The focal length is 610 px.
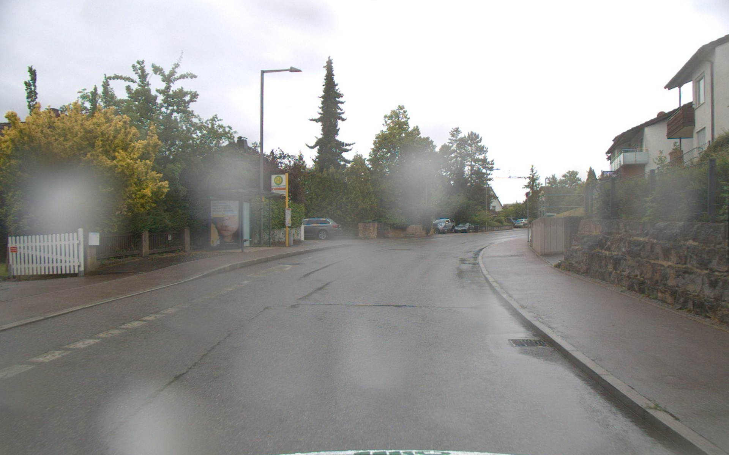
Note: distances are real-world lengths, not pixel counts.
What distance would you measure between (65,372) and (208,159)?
17.2m

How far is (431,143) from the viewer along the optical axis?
53.5 meters

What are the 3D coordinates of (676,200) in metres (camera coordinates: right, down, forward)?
(5.97, -0.44, 11.95)

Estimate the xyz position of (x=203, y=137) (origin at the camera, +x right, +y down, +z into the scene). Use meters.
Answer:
(-6.11, -3.04, 22.45)

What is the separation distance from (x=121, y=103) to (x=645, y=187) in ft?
52.0

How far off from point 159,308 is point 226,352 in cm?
364

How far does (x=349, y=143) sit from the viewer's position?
55559 millimetres

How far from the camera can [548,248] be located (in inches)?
986

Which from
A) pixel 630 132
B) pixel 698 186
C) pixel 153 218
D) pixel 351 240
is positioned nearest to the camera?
pixel 698 186

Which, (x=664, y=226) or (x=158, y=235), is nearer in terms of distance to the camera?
(x=664, y=226)

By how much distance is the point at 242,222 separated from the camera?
23.9 metres

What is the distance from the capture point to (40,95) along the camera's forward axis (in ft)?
58.0

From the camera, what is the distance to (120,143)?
701 inches

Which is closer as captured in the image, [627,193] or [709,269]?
[709,269]

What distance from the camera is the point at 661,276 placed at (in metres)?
11.1

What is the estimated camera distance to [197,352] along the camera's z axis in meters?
7.12

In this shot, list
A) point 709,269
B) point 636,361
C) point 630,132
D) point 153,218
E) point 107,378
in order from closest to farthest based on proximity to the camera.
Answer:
point 107,378 → point 636,361 → point 709,269 → point 153,218 → point 630,132

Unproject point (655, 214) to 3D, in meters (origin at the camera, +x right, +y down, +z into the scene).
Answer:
(5.68, -0.17, 12.21)

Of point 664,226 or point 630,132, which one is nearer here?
point 664,226

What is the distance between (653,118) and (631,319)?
46.2 meters

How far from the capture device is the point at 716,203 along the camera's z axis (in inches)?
409

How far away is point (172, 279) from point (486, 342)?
939cm

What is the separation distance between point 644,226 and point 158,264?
42.1ft
